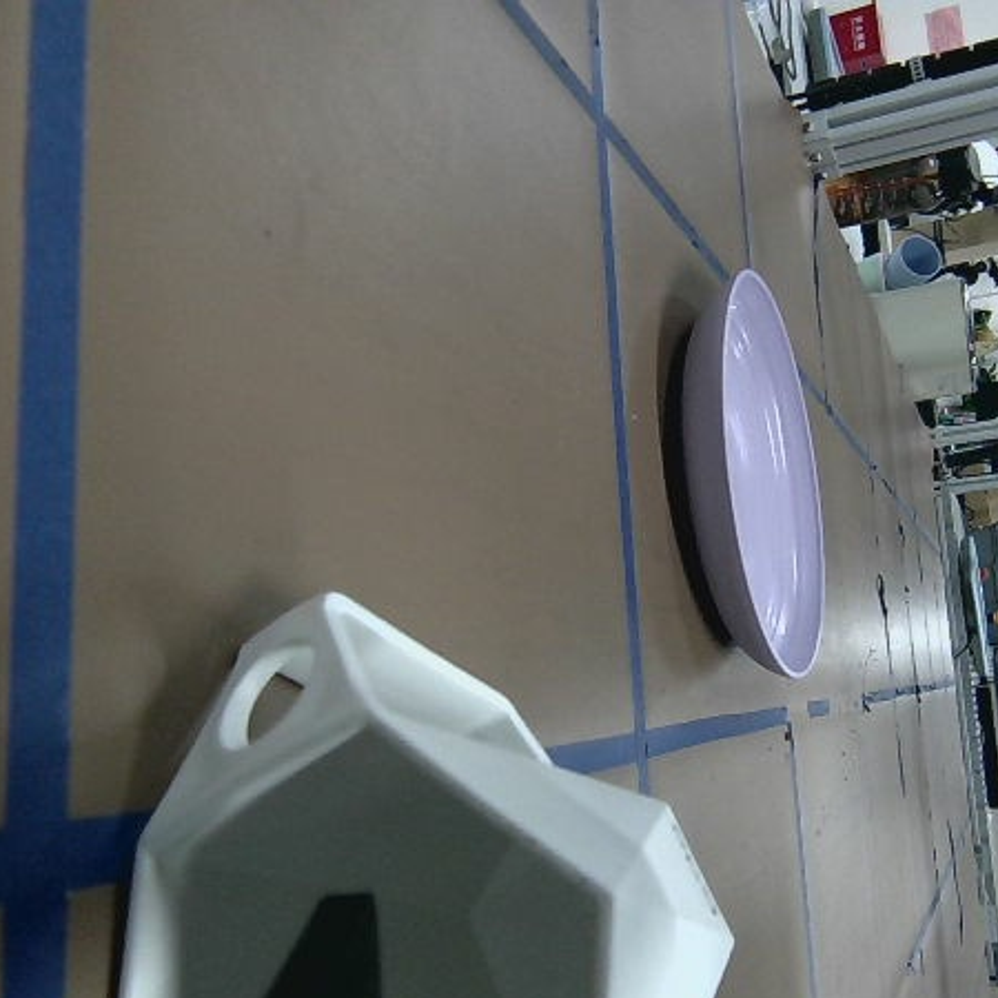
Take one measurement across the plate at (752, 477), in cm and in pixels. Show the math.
Physical size ≈ 17.1 cm
Opposite edges: (730, 281), (773, 669)
Size in the image = √((773 - 730)² + (669 - 281)²) = 390 px
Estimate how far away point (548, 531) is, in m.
0.311
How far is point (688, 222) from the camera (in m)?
0.499
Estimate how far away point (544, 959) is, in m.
0.138
